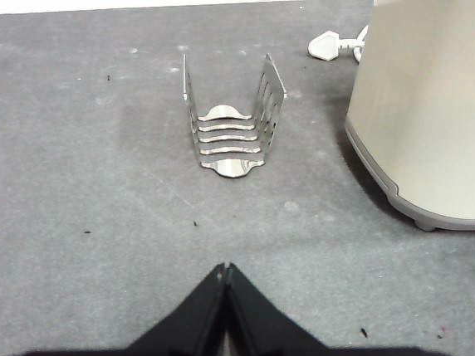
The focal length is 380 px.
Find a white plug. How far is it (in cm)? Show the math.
Location: (325, 47)
Edge pixels: (329, 31), (338, 52)
Apparent size = sqrt((338 - 329)^2 + (52 - 31)^2) = 23 px
Real size ≈ 2.9 cm
Distance = focal length * real size / apparent size = 380 * 2.9 / 23 = 47.9 cm
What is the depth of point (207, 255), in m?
0.242
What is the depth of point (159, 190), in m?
0.289
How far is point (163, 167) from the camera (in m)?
0.311
